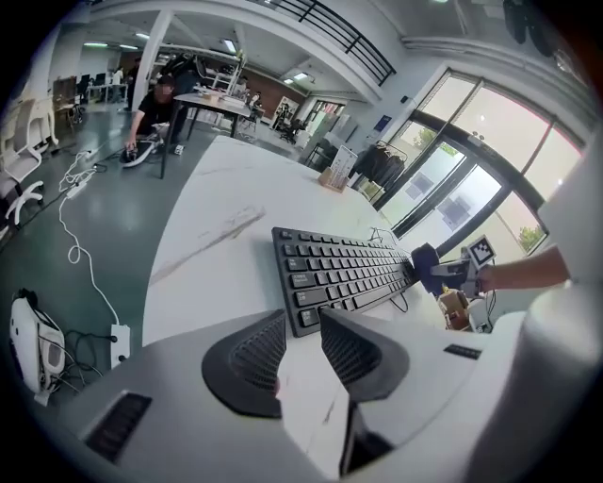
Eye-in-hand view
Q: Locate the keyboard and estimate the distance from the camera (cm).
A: (344, 274), 18.6 centimeters
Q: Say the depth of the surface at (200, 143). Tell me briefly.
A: The camera is separated from the surface at (200, 143) by 161.4 centimeters.
